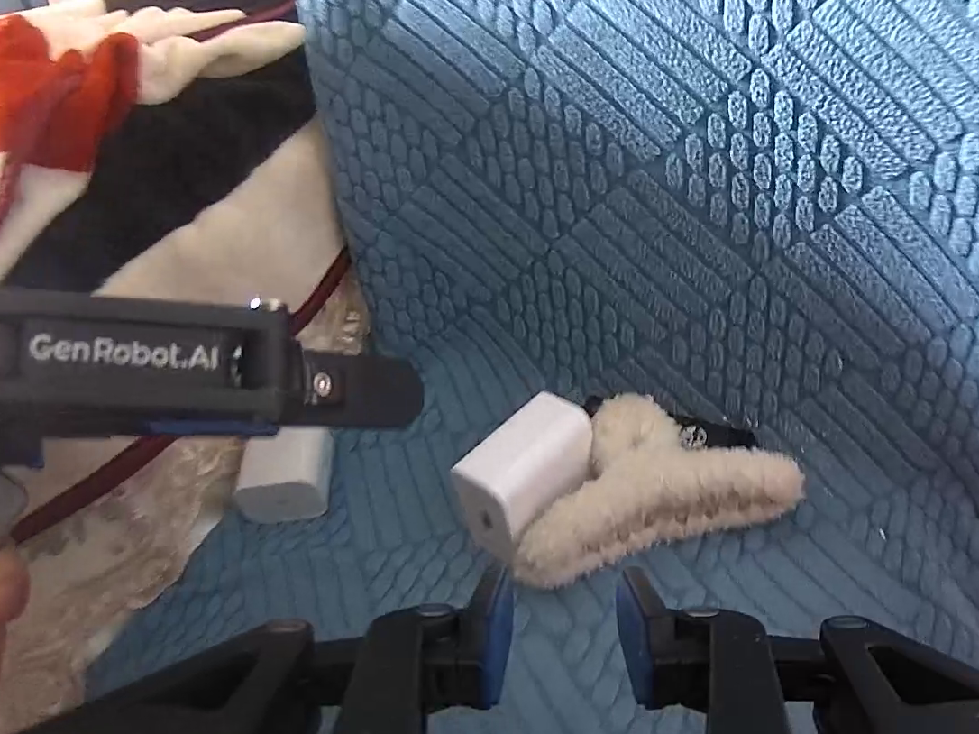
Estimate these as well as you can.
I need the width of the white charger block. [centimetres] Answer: 3.6
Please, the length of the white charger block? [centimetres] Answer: 6.6
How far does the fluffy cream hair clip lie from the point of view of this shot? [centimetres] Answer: 25.0
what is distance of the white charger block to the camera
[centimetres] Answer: 24.7
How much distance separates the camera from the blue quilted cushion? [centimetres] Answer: 23.2
